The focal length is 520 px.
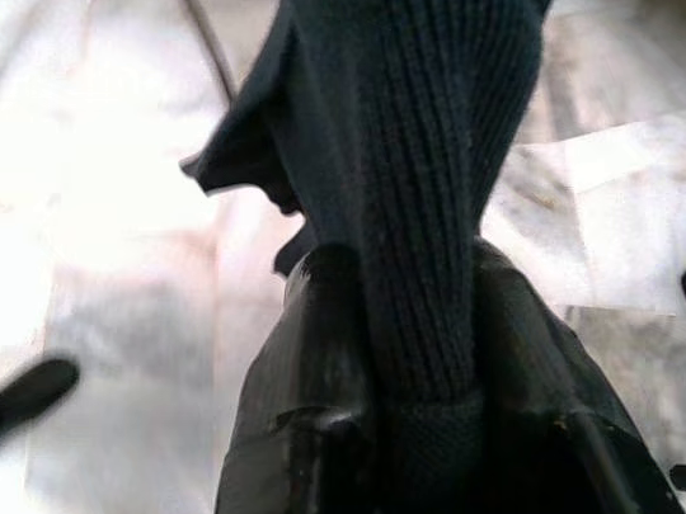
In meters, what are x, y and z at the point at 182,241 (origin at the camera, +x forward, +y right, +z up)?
(0.790, -0.253, 0.024)

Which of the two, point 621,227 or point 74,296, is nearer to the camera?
point 74,296

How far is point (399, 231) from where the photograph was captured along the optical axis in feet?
0.192

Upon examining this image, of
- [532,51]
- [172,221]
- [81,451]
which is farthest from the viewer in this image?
[172,221]

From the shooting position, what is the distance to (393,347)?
6.1cm

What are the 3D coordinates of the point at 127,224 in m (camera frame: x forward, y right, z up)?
(0.784, -0.338, 0.052)

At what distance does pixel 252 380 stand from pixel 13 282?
2.679 feet

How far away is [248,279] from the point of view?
791 millimetres

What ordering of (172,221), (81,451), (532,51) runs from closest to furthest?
(532,51) < (81,451) < (172,221)

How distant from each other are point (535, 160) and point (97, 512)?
0.876m

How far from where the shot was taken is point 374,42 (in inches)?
2.30

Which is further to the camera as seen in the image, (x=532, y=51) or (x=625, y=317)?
(x=625, y=317)

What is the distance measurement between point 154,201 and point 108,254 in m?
0.110

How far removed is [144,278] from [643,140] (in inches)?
37.40

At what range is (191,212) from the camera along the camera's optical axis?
2.654 ft

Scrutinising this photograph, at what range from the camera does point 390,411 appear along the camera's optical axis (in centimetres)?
6.2

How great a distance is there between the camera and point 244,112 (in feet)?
0.439

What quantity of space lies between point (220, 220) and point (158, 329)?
19.7cm

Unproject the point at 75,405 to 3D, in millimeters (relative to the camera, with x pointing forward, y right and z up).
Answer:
(680, -366, -203)

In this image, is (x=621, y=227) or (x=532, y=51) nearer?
(x=532, y=51)

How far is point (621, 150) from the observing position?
38.84 inches

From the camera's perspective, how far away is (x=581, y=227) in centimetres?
90.6

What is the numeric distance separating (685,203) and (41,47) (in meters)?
1.198
